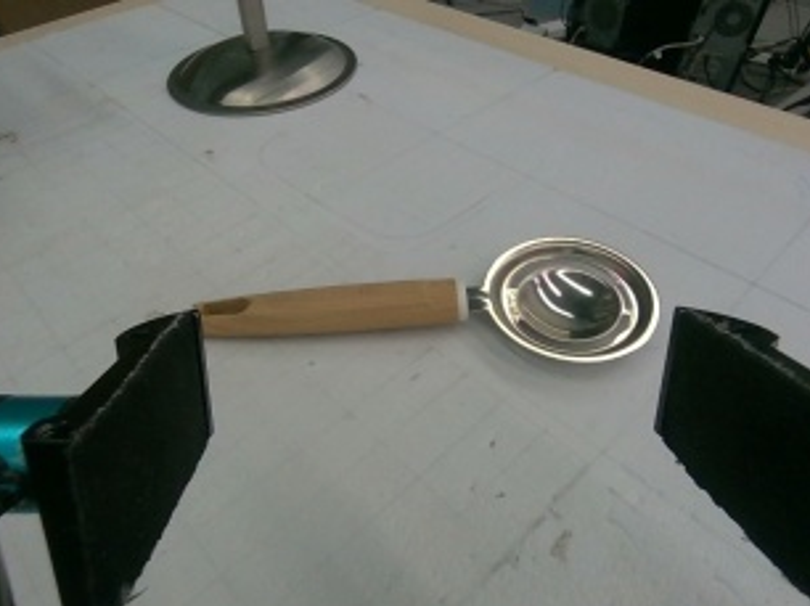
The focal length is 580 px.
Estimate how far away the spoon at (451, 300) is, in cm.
25.1
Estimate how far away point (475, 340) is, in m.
0.246
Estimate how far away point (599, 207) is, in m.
0.307
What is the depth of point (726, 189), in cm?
31.0
